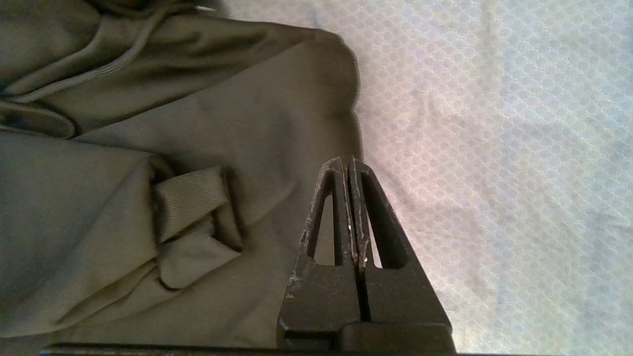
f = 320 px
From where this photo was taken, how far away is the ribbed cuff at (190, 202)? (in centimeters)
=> 21.4 cm.
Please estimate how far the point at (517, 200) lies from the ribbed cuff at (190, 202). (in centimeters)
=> 23.2 cm.
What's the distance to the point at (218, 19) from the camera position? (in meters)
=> 0.207 m.
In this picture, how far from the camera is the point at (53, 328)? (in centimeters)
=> 22.2 cm.
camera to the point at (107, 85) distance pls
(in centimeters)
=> 22.6 cm.
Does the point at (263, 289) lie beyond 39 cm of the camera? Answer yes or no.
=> No.
